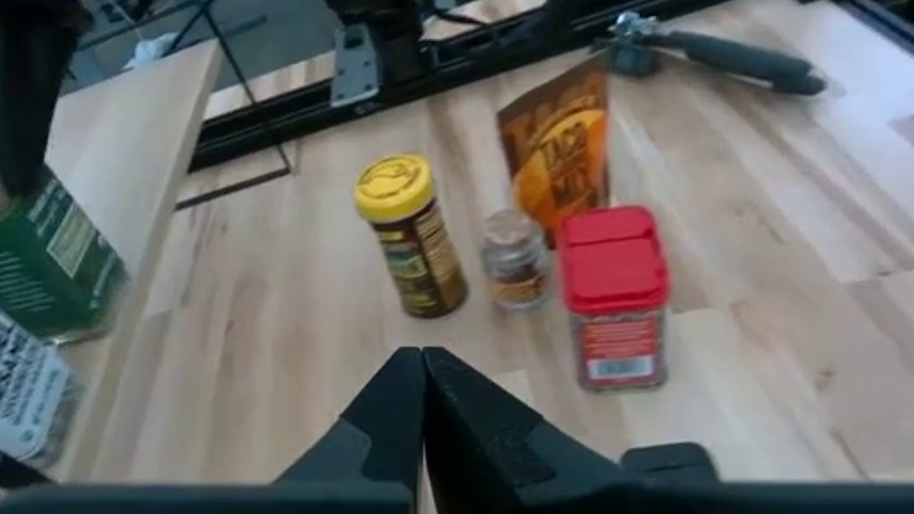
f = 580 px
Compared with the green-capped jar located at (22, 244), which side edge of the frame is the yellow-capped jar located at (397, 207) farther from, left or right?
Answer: left
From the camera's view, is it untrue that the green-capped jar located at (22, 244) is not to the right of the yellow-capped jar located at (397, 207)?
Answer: no
